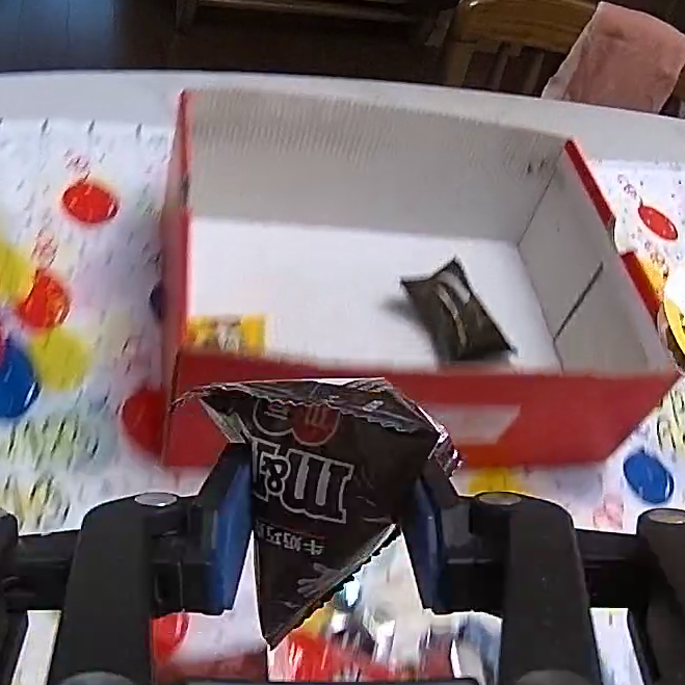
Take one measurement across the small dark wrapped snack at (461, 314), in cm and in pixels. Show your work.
Real span ≈ 4.1 cm
Endpoints: (427, 333), (482, 303)
Span in pixels = √((482 - 427)² + (333 - 303)²) = 63 px
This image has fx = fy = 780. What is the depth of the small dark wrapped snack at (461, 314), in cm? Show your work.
Distance = focal length × real span / span in pixels = 780 × 4.1 / 63 = 50.8 cm
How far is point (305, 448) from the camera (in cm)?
13.6
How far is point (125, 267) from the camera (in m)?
0.501
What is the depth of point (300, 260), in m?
0.543
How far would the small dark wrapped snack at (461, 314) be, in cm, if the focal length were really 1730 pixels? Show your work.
Distance = focal length × real span / span in pixels = 1730 × 4.1 / 63 = 112.6 cm
